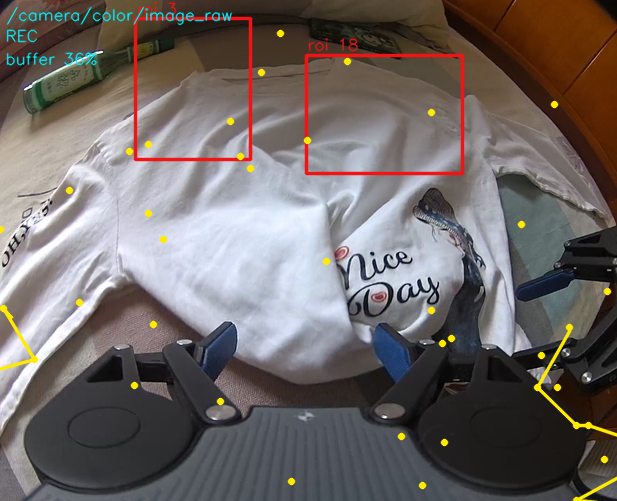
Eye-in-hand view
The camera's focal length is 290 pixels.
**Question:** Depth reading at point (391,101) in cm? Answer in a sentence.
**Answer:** The z-distance from the camera to point (391,101) is 31.1 centimetres.

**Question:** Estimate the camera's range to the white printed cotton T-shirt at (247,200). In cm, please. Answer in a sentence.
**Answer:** Measured from the camera, the white printed cotton T-shirt at (247,200) is 22.5 centimetres away.

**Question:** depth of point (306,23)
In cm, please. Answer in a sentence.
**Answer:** The range from the camera to point (306,23) is 36.9 centimetres.

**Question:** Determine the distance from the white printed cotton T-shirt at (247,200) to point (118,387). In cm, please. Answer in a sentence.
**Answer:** A string stretched from the white printed cotton T-shirt at (247,200) to point (118,387) would measure 18.3 centimetres.

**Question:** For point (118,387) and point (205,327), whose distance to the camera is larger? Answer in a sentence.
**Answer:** Between point (118,387) and point (205,327), the object deeper in the scene is point (205,327).

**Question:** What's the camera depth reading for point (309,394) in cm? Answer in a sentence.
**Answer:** The range from the camera to point (309,394) is 18.1 centimetres.

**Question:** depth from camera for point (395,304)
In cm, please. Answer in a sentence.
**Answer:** Looking through the camera, point (395,304) is about 18.8 centimetres away.

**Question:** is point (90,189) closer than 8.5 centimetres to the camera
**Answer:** no

